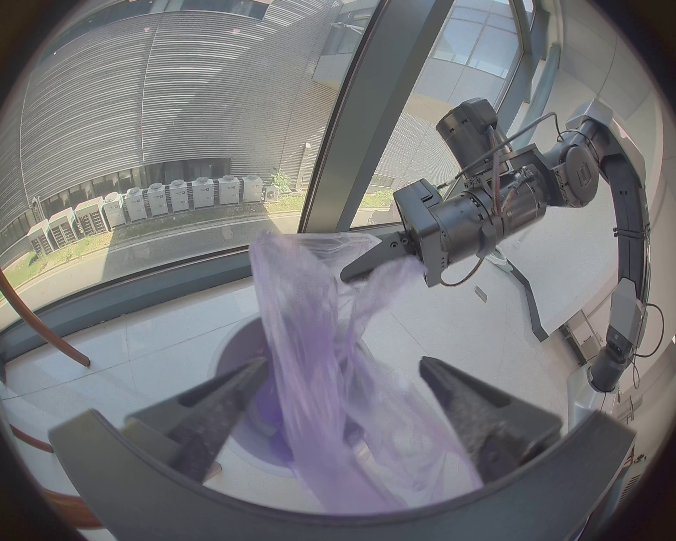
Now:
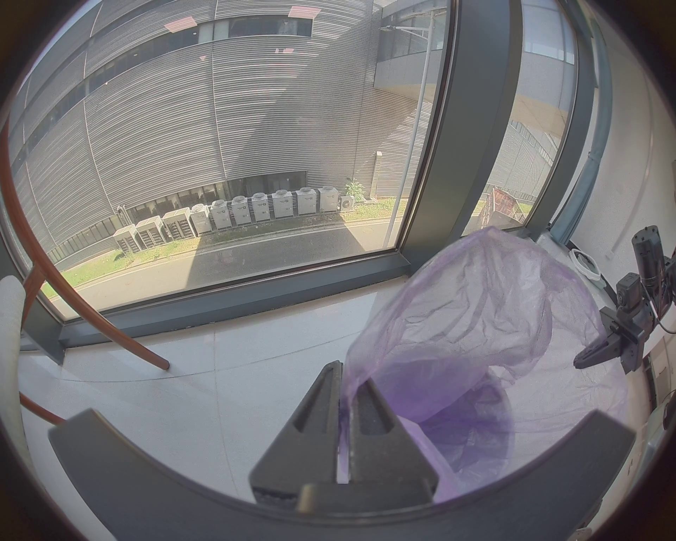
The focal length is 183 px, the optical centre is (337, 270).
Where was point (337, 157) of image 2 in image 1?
[264, 146]
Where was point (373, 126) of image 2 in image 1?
[304, 118]
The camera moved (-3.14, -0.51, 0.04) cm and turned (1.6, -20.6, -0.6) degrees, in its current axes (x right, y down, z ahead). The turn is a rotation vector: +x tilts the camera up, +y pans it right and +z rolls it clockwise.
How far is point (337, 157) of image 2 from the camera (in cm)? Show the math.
Match in image 1: (264, 146)
Lens distortion: too large to triangulate
Depth ~ 42.1 cm
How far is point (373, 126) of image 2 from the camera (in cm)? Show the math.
Match in image 1: (304, 118)
Lens distortion: too large to triangulate
Depth ~ 38.7 cm
